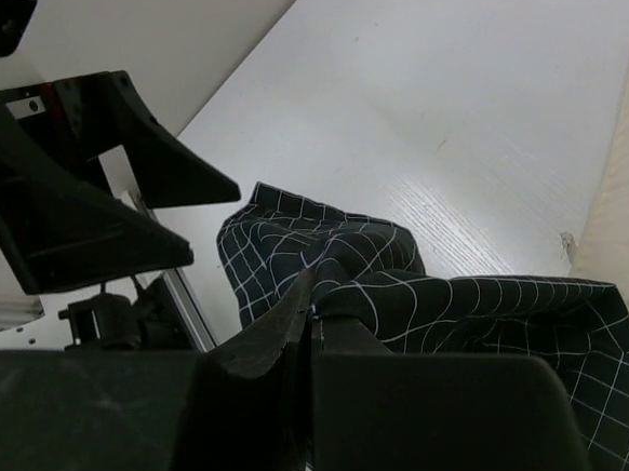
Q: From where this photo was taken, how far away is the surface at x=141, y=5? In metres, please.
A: 0.577 m
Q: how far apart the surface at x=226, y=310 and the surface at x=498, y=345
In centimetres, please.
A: 34.8 cm
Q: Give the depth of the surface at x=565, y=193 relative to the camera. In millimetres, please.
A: 392 mm
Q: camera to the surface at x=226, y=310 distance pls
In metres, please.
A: 0.572 m
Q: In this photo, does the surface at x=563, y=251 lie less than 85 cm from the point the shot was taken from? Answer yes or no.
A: Yes
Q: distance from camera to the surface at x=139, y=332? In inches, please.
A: 20.8 in
